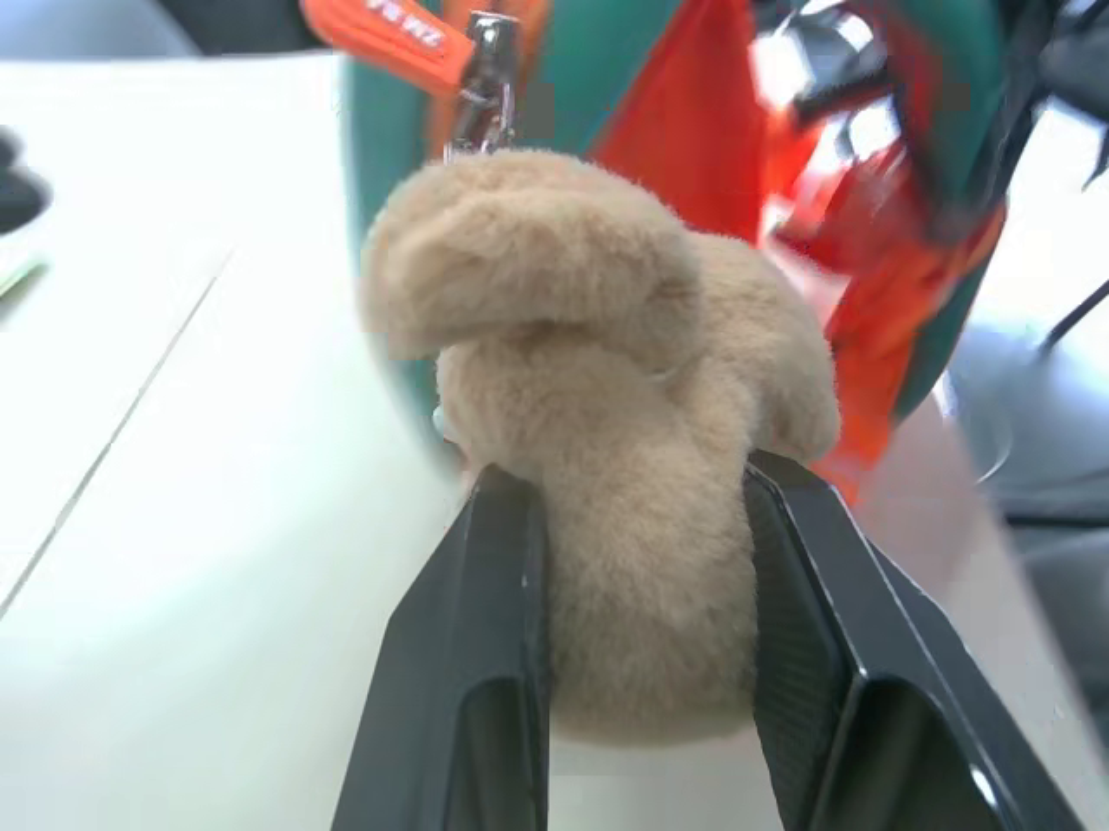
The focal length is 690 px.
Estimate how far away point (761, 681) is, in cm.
7.3
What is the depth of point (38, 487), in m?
0.317
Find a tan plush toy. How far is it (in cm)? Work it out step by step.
Pixel: (607, 450)
Edge pixels: (506, 151), (753, 645)
Apparent span = sqrt((753 - 506)**2 + (645 - 151)**2) = 552 px
True span ~ 6.2 cm
Distance = focal length * true span / apparent span = 690 * 6.2 / 552 = 7.8 cm
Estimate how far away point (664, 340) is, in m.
0.082
